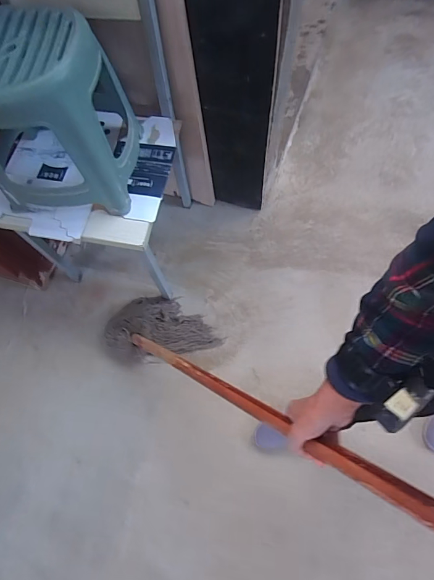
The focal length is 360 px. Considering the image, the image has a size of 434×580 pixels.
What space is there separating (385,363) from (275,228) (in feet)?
3.074

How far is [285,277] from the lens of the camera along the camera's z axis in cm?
122.6

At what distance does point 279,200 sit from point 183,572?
3.862 ft

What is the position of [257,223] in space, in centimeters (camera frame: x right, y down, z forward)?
(14.1, -23.3, 128.9)

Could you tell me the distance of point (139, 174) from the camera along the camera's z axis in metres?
0.879

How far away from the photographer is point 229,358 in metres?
1.125

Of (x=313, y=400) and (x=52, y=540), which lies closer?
(x=313, y=400)

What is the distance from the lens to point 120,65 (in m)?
0.871

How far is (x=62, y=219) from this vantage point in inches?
32.82

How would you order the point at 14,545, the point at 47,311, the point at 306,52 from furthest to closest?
the point at 306,52
the point at 47,311
the point at 14,545

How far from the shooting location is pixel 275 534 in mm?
951

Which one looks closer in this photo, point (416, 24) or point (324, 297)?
point (324, 297)

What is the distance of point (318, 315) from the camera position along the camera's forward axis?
1.165 m

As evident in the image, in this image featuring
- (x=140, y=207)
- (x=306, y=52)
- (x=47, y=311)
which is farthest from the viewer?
(x=306, y=52)

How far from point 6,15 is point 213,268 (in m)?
0.824

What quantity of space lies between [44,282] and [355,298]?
105.9 cm

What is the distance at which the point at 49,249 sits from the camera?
1034mm

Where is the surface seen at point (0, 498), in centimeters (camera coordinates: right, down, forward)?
(-63.1, 60.8, 100.3)

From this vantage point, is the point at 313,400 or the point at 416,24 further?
the point at 416,24

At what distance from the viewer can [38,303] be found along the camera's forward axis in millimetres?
1206

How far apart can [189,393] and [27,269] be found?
633mm

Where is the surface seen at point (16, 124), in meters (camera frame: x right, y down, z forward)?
(-0.353, -0.290, 0.623)

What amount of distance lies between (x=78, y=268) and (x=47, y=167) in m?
0.420
